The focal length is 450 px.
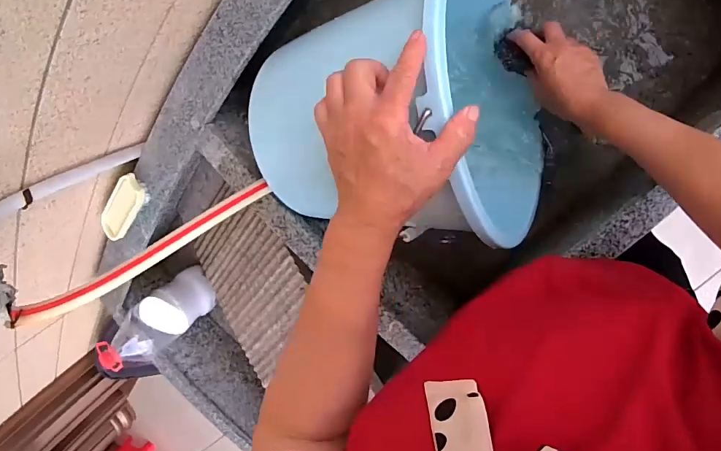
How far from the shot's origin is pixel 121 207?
2.165ft

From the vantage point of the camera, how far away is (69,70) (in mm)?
401

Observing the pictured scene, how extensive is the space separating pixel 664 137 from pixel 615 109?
0.06 meters

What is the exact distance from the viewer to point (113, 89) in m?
0.50

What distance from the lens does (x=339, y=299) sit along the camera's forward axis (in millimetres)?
337

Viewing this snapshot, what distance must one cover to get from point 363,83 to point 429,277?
44.7cm

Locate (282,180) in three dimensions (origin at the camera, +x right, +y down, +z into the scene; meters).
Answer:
(-0.096, -0.054, 0.544)

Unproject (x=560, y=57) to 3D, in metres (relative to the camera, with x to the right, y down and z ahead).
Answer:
(0.209, -0.180, 0.422)

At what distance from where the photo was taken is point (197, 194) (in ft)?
2.78

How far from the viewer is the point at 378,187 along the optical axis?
12.73 inches

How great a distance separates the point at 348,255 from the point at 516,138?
328mm

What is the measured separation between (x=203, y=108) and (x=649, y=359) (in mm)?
576

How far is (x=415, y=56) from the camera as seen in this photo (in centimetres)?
32.3

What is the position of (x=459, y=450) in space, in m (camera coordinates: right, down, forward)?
(0.052, 0.128, 0.229)

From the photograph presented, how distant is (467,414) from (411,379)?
65 millimetres

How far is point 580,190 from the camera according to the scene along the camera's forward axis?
0.60 m

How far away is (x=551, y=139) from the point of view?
0.54 m
